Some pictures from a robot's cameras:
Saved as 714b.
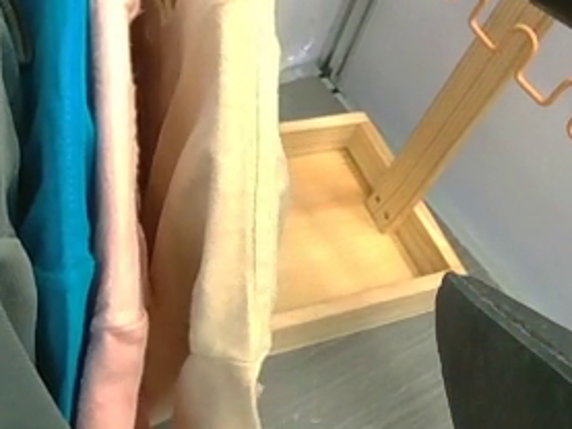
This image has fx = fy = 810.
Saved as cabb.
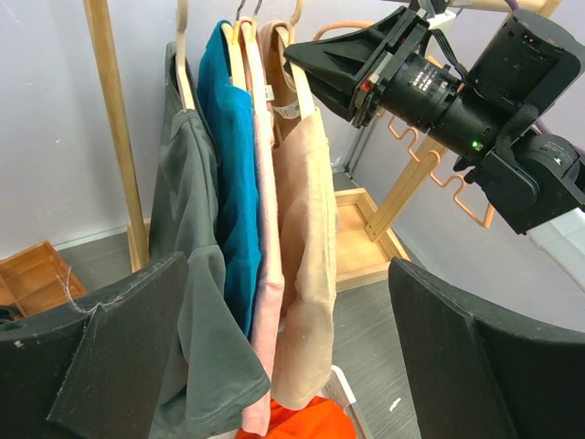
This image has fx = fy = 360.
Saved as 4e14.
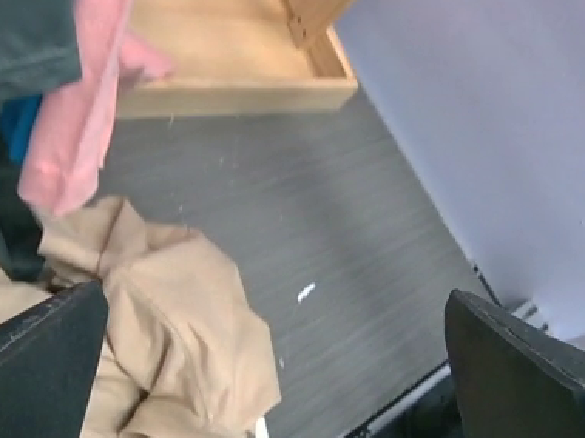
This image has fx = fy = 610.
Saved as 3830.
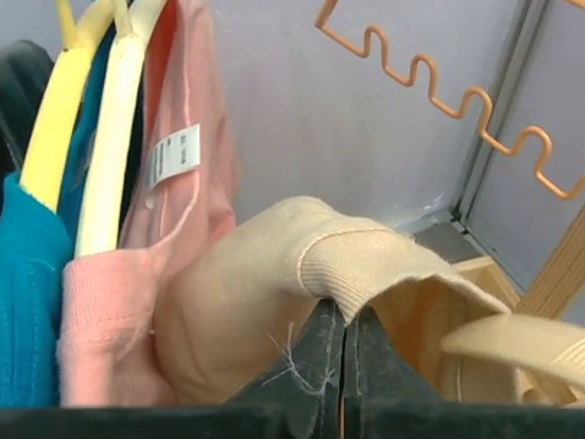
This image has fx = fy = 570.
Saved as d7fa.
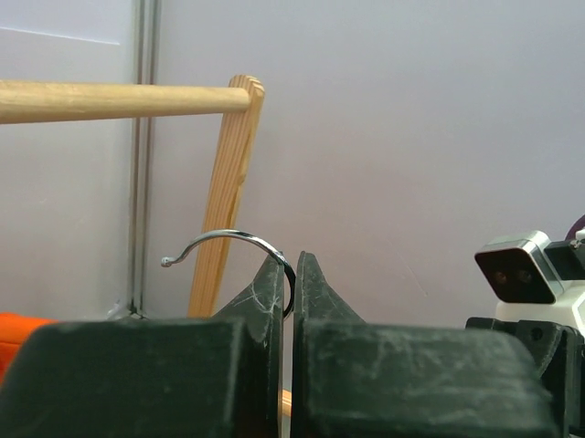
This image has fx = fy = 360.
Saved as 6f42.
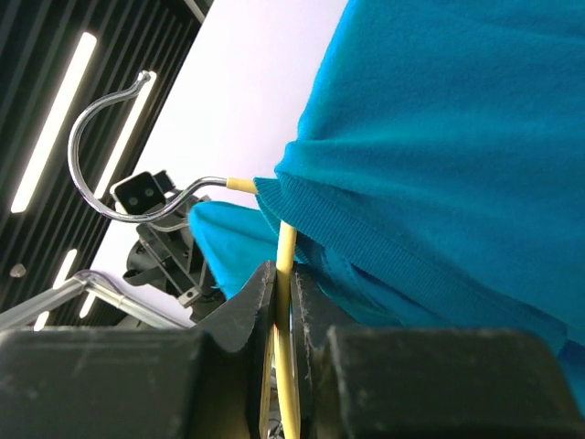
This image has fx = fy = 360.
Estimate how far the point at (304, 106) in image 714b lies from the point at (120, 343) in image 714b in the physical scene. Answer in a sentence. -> The distance separating the point at (120, 343) in image 714b and the point at (304, 106) in image 714b is roughly 74.7 cm.
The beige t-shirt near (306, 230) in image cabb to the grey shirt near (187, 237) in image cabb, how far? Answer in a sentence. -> The distance of the beige t-shirt near (306, 230) in image cabb from the grey shirt near (187, 237) in image cabb is about 9.9 cm.
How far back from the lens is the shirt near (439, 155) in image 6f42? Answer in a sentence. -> The shirt near (439, 155) in image 6f42 has a depth from the camera of 13.1 cm.
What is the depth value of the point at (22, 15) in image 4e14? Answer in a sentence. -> Along the camera's viewing axis, the point at (22, 15) in image 4e14 is 22.4 cm out.
